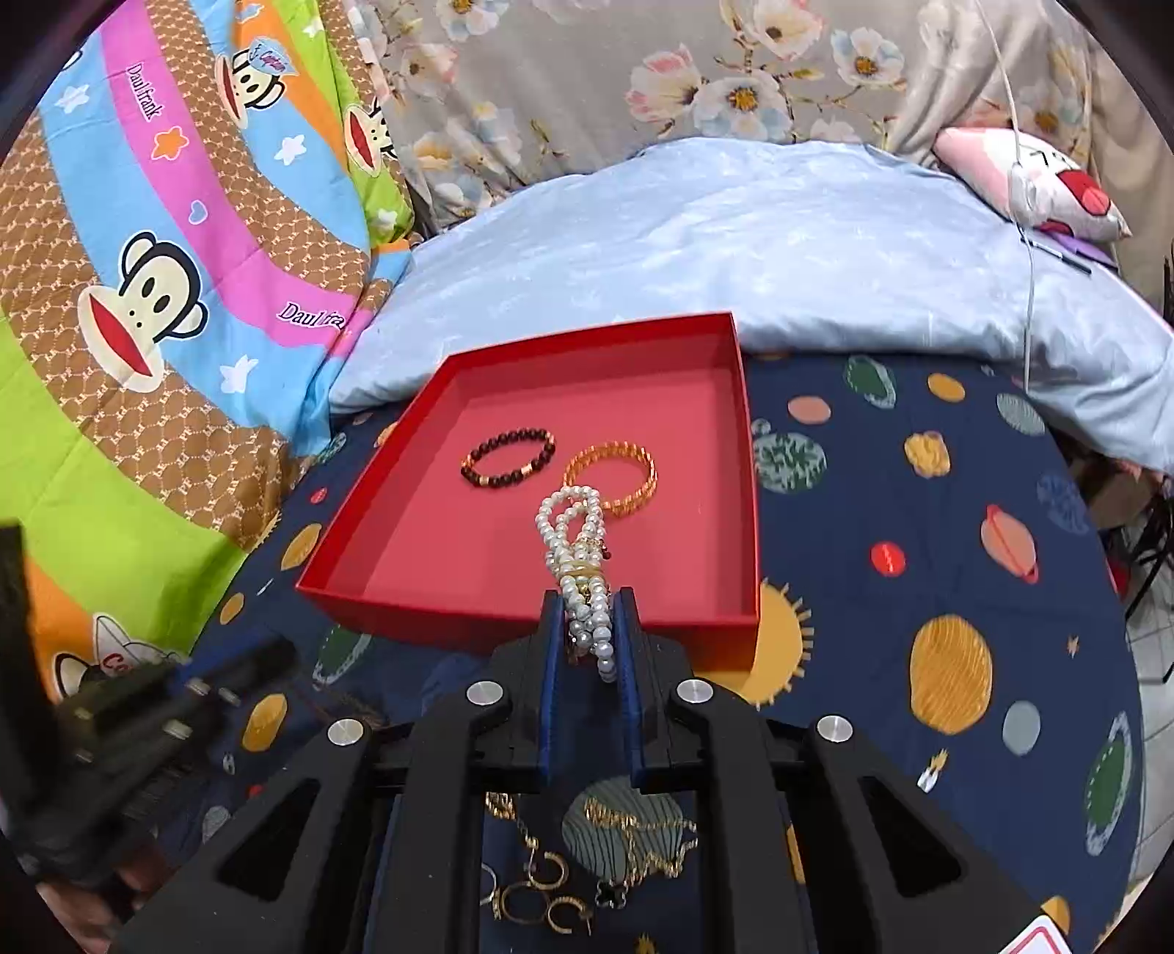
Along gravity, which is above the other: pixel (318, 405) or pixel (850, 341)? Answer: Pixel (318, 405)
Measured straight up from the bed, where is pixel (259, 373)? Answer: 99 mm
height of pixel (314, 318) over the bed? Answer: 105 mm
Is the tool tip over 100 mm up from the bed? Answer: No
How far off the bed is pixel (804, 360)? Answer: 0 mm
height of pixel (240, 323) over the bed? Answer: 163 mm
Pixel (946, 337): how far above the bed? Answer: 22 mm
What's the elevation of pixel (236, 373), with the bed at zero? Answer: 116 mm
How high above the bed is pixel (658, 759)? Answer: 117 mm
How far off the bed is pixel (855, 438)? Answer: 0 mm
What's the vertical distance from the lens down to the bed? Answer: 192 mm
